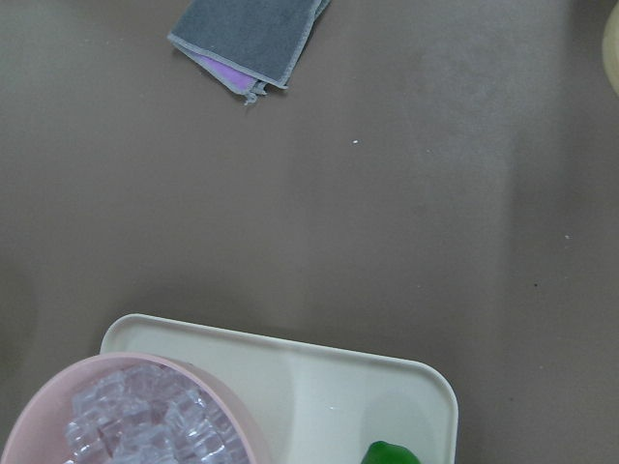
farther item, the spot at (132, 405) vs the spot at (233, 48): spot at (233, 48)
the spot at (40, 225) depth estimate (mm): 457
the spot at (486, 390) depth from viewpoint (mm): 336
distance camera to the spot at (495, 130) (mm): 363
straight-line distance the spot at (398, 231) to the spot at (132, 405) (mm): 249
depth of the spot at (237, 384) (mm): 379
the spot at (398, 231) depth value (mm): 369
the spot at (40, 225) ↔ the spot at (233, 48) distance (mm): 266
